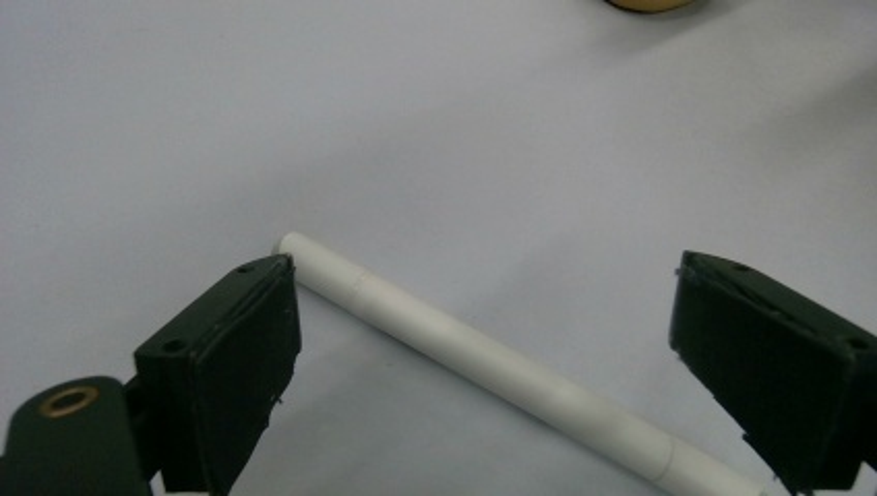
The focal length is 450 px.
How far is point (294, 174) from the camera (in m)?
0.158
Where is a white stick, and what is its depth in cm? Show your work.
Pixel: (685, 472)
Edges: (505, 398), (527, 358)
Span in the image = √((527 − 505)² + (398 − 358)²) = 46 px
Actual span ≈ 1.2 cm
Depth = focal length × actual span / span in the image = 450 × 1.2 / 46 = 11.7 cm
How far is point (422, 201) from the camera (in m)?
0.156
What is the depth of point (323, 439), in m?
0.116
